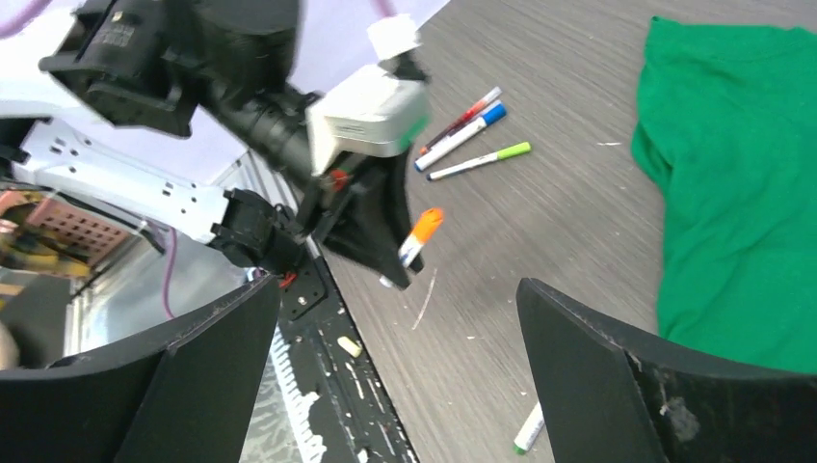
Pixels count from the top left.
<question>Moving forward 14 cm along where it's aimed, does the hand stay short of the green cloth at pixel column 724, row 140?</question>
<answer>Yes.</answer>
<question>lateral offset of the green cloth from the gripper fingers, in cm?</question>
<answer>Right 31.1 cm.</answer>
